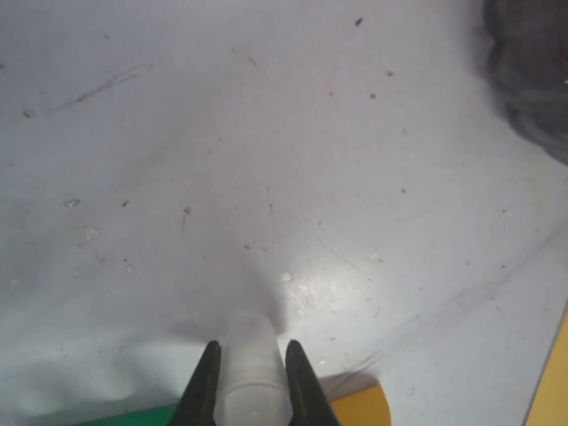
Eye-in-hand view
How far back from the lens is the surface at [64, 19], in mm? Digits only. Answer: 63
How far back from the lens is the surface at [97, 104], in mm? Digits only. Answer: 70
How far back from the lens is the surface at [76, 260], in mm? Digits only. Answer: 81
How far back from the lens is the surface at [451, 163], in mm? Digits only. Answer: 94
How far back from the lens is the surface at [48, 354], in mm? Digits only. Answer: 88
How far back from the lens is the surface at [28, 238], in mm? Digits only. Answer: 76
